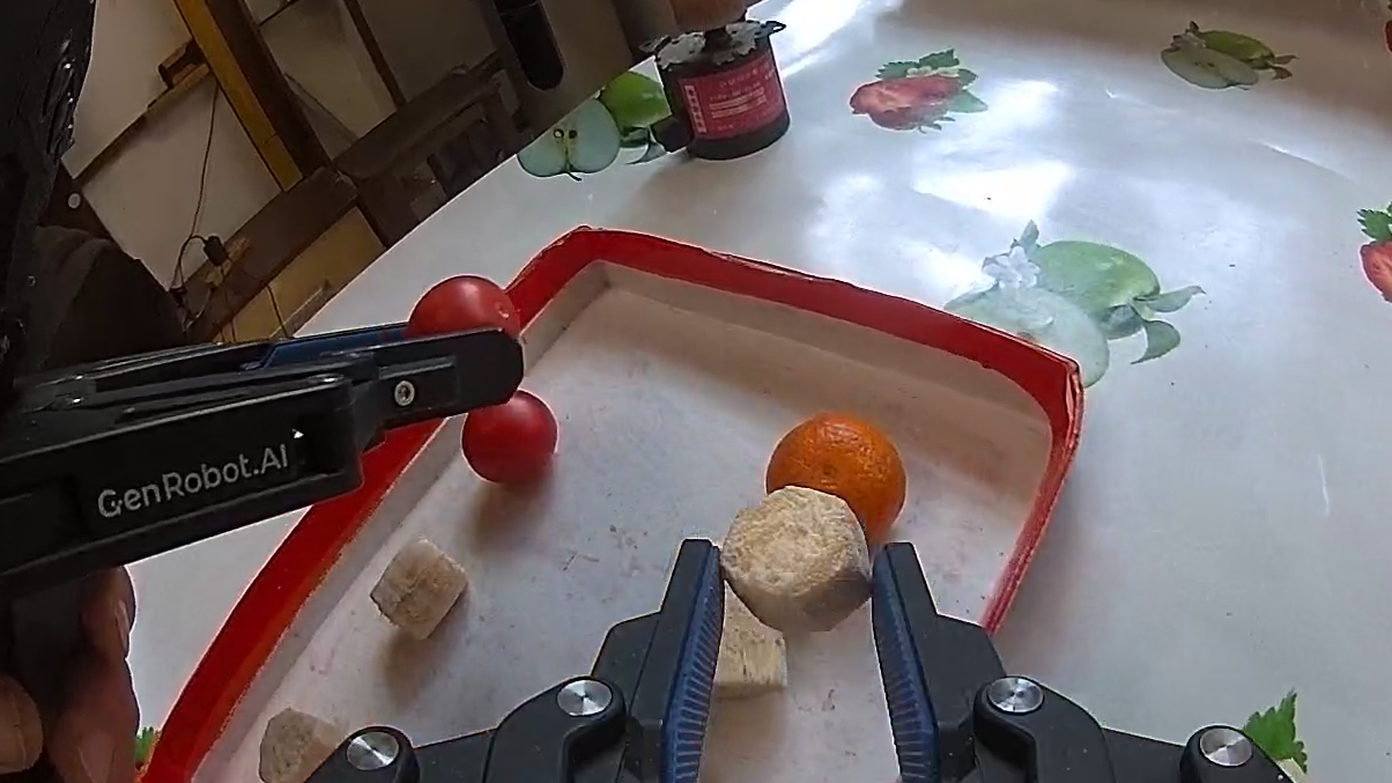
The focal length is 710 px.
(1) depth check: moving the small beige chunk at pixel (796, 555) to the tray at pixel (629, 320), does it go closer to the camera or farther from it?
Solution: farther
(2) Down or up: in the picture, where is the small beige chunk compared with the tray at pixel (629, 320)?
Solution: down
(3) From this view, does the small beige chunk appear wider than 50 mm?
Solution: nope
